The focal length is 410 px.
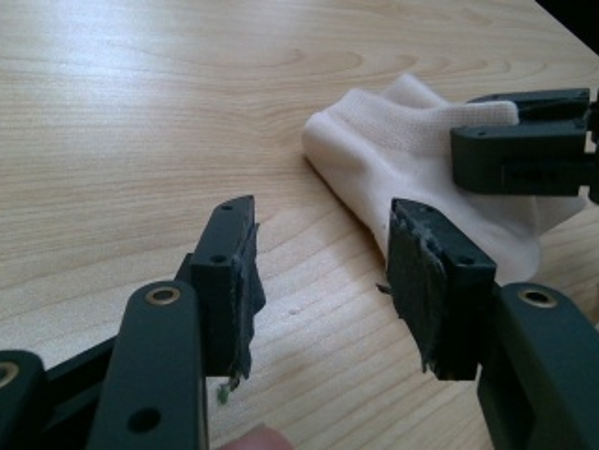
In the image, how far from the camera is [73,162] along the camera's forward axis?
124 millimetres

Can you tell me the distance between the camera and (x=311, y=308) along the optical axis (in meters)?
0.129

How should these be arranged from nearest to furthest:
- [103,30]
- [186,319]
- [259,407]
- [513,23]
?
1. [186,319]
2. [259,407]
3. [103,30]
4. [513,23]

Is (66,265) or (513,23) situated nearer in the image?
(66,265)

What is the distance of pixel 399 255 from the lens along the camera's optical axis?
95 millimetres

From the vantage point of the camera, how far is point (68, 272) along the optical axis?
0.105m

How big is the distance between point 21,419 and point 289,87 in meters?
0.173

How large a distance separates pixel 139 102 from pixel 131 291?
77 mm

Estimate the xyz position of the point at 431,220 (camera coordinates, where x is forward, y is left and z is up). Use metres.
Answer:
(0.088, -0.028, 0.001)

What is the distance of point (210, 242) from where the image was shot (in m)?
0.078

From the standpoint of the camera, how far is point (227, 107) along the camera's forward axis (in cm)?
16.8

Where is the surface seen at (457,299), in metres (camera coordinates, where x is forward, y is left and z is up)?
(0.073, -0.028, -0.013)

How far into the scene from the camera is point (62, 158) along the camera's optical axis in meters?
0.123

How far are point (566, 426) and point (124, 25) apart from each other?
0.197 meters

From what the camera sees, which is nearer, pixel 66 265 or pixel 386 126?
pixel 66 265

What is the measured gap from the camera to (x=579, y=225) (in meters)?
0.228

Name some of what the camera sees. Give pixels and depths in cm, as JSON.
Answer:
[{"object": "sock", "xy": [409, 160], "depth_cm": 15.1}]

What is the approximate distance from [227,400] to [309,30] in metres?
0.205
